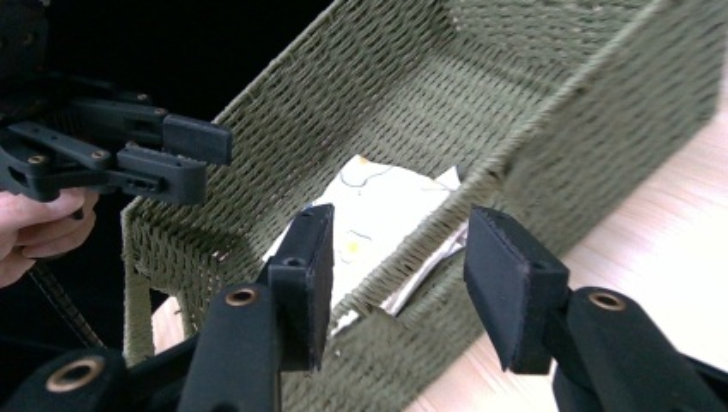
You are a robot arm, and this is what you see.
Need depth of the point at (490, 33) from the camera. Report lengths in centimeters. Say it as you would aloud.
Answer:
Thirty-seven centimetres.
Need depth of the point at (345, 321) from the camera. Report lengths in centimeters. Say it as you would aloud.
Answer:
Seventeen centimetres.
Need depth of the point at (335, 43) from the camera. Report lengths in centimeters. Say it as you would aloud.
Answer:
Thirty-six centimetres.
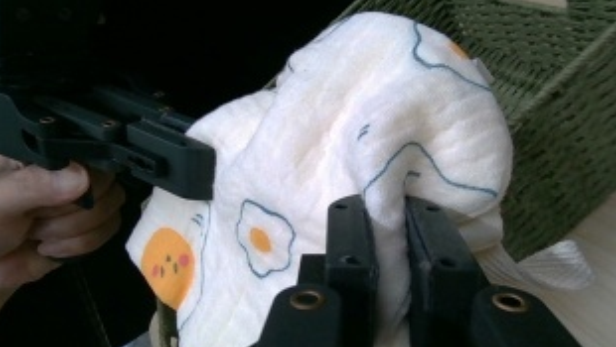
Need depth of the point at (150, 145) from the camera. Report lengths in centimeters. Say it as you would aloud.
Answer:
Eighteen centimetres.
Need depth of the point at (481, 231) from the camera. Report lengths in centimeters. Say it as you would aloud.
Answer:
Ten centimetres.
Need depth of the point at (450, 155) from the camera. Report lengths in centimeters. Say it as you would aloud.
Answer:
Nine centimetres.
